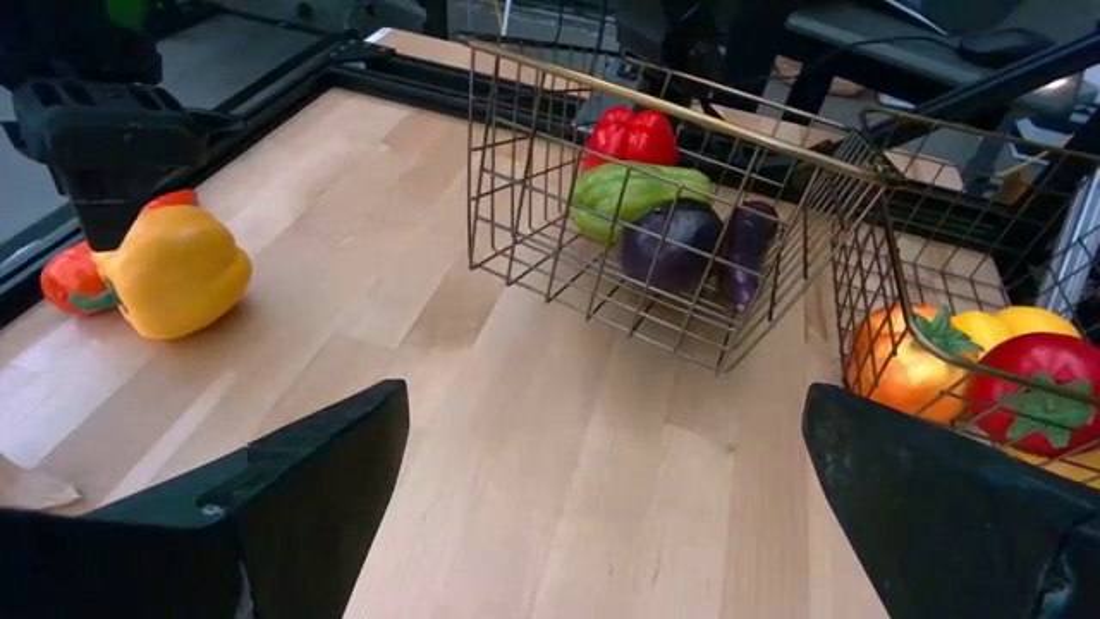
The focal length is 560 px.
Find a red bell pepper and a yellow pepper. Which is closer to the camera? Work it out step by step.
Red bell pepper: at (631, 136), depth ≈ 39.0 cm
Yellow pepper: at (177, 269), depth ≈ 33.8 cm
Comparison: 33.8 < 39.0
Answer: yellow pepper
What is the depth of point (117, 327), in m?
0.363
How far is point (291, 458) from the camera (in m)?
0.073
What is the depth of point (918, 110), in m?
0.474
